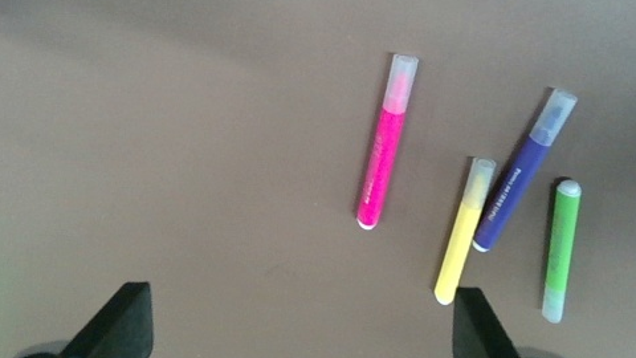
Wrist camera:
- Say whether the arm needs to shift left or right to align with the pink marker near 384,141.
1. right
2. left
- 1.
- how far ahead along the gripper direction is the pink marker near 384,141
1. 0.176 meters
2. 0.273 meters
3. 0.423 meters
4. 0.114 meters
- 1.
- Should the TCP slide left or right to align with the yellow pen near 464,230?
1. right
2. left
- 1.
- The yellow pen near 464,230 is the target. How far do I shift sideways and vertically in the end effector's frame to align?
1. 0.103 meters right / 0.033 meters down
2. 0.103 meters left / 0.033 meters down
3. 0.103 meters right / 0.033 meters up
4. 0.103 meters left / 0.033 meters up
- 1.
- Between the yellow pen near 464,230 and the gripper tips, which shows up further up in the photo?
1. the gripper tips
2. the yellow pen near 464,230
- 2.
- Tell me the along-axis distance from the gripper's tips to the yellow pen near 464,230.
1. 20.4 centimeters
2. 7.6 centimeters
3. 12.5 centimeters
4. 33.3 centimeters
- 1.
